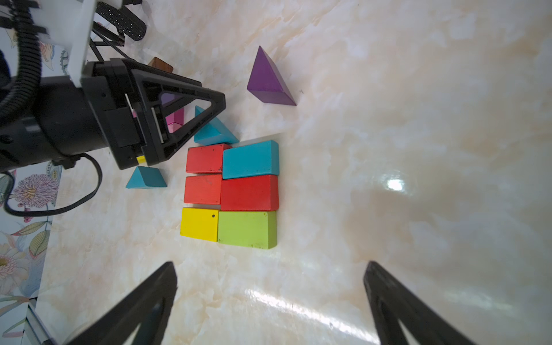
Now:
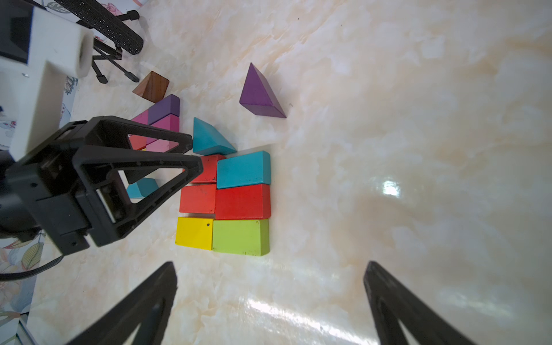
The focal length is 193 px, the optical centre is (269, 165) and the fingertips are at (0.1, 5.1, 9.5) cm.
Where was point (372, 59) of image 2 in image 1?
[392, 41]
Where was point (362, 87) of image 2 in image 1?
[381, 72]
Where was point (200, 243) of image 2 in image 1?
[205, 234]
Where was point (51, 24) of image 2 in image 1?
out of view
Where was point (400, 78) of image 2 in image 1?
[423, 62]
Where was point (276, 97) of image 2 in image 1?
[285, 83]
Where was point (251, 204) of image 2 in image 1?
[258, 196]
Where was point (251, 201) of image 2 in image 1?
[258, 192]
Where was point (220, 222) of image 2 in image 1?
[226, 213]
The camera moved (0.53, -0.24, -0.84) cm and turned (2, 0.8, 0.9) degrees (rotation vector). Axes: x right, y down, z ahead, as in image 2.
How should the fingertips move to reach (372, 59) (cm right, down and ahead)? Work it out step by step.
In image 1: (392, 41)
Lens distortion: small, but non-square pixels can throw off triangulation
Estimated depth ≈ 16.4 cm
Right of the camera ≈ 8.7 cm
Down from the camera ≈ -8.4 cm
From the fingertips = (right, down, depth) − fingertips = (8.7, -8.4, 16.4) − (0.1, 5.1, 9.5) = (8.6, -13.5, 6.9) cm
Between the fingers? no
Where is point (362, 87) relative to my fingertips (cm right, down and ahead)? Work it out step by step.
In image 1: (381, 72)
Lens distortion: small
Without the rotation = (381, 72) rotated by (-2, -0.8, -0.9) degrees = (374, 79)
Parallax in x = 374 − 362 = 12 px
Pixels from centre = 374 − 269 = 105 px
Depth = (focal length × move right − pixels from centre × move ahead) / parallax = (193 × 0.53 − 105 × (-0.84)) / 12 = (102.29 − (-88.2)) / 12 = 190.49 / 12 = 15.9 cm
Right of the camera ≈ 7.7 cm
Down from the camera ≈ -6.0 cm
From the fingertips = (right, down, depth) − fingertips = (7.7, -6.0, 15.9) − (0.1, 5.1, 9.5) = (7.6, -11.1, 6.4) cm
Between the fingers? no
